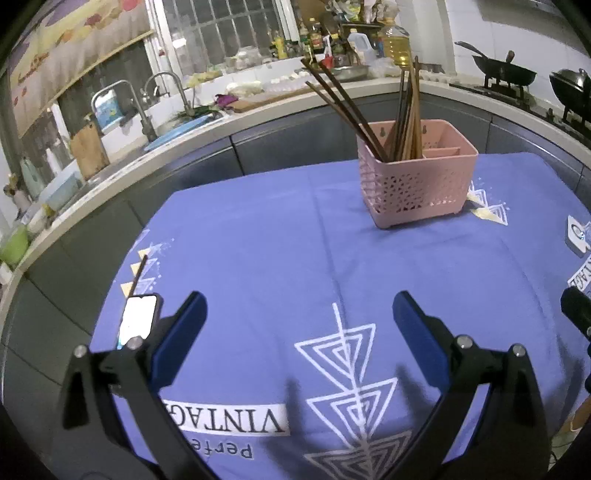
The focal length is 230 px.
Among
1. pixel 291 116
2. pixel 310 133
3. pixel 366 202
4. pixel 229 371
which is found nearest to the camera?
pixel 229 371

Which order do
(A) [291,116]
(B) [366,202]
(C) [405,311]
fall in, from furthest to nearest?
(A) [291,116], (B) [366,202], (C) [405,311]

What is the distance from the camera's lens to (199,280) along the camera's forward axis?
0.984ft

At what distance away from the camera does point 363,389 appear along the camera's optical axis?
170 millimetres

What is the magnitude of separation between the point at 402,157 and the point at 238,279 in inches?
11.05

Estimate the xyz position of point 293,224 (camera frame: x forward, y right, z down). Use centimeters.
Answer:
(34.6, -0.9, -1.4)

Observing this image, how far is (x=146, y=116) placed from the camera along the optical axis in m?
0.715

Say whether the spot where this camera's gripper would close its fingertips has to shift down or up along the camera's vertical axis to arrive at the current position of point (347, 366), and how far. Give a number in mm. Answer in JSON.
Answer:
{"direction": "down", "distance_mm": 93}

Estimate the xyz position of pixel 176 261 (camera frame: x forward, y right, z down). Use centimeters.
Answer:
(33.6, -20.2, 4.5)

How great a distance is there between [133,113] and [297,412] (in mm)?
1261

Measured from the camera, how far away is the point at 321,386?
0.593 feet

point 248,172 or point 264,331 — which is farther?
point 248,172

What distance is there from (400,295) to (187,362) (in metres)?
0.244

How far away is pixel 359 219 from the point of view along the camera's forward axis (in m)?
0.326

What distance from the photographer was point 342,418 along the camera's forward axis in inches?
6.05

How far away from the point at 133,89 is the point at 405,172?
3.461ft

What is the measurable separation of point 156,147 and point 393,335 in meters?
0.786

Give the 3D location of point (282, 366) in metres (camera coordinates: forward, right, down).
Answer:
(0.201, -0.017, 0.133)

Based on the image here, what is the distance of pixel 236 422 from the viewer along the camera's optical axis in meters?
0.162

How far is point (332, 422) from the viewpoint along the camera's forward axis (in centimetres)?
15.3

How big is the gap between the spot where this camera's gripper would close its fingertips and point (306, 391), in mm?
125

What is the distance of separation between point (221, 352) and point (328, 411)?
13.2 cm

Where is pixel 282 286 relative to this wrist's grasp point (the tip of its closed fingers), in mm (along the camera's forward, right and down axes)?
(139, -20, 29)

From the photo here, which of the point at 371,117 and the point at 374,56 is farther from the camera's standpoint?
the point at 374,56

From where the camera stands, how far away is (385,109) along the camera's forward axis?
2.450 feet

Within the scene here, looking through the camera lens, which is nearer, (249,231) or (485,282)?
(485,282)

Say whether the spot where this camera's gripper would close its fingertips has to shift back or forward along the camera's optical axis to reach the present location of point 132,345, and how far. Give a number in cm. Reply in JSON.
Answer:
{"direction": "back", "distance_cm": 7.1}
